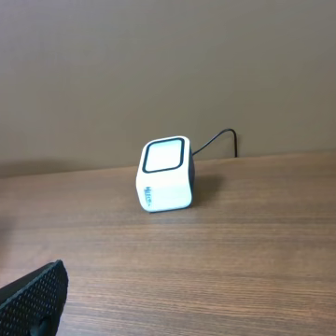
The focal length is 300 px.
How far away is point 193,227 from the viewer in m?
0.447

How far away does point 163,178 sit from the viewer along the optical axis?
48.8 cm

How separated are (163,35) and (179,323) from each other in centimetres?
48.3

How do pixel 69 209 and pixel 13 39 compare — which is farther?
pixel 13 39

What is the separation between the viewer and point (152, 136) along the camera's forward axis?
26.90 inches

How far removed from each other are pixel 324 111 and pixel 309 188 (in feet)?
0.562

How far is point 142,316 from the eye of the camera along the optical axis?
1.080 feet

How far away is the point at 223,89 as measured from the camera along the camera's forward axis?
576mm

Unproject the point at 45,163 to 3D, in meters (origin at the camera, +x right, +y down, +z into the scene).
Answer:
(-0.312, -0.013, 0.836)

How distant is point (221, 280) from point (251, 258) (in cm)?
4.7

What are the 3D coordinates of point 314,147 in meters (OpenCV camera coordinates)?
(0.290, -0.040, 0.566)

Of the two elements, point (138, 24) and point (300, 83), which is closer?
point (300, 83)

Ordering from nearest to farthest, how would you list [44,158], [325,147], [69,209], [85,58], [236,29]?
[236,29] < [325,147] < [69,209] < [85,58] < [44,158]

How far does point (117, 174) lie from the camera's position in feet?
2.320

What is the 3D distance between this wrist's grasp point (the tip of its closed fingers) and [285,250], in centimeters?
29.5

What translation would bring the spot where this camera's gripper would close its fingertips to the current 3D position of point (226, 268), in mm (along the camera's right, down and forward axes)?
(56, 85, 260)

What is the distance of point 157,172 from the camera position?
50.3 cm

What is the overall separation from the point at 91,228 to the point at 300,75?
44.9 cm

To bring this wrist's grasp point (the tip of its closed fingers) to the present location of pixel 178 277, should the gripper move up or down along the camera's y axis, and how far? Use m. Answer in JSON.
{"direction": "down", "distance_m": 0.096}

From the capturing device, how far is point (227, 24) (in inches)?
20.46

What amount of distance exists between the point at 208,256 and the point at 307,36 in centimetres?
39.4

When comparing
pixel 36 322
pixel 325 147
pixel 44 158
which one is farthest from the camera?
pixel 44 158

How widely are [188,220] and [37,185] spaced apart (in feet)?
1.525

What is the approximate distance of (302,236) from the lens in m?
0.363

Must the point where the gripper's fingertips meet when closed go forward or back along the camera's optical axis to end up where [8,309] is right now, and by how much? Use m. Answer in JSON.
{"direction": "back", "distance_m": 0.019}

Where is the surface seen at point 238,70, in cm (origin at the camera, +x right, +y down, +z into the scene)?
(13.2, -18.2, 54.9)

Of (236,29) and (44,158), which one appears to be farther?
(44,158)
